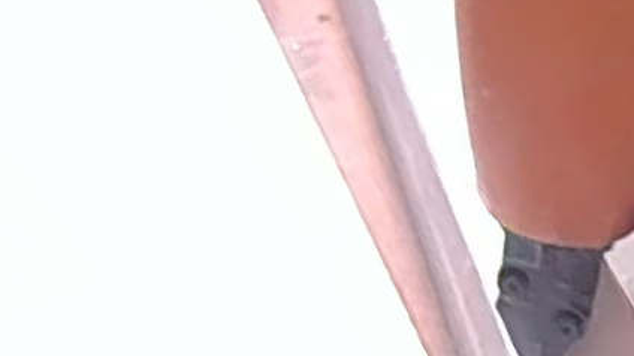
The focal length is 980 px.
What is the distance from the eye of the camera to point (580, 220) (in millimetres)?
244

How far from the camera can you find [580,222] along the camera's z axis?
9.61 inches

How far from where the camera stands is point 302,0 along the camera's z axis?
0.55 metres

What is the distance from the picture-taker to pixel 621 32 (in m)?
0.20

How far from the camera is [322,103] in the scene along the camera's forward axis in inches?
19.33

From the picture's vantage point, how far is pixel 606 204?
0.24m

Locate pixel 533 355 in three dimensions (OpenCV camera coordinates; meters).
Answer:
(0.065, 0.054, 0.301)

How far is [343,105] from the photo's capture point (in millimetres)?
488

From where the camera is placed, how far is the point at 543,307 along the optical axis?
0.941 ft

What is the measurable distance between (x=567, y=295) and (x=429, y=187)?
117 millimetres

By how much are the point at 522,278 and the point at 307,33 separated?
27.3 centimetres

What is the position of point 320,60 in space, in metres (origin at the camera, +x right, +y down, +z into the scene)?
(0.002, -0.060, 0.509)

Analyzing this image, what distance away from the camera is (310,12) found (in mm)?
539

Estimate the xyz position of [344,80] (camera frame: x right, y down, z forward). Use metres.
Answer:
(0.014, -0.049, 0.498)
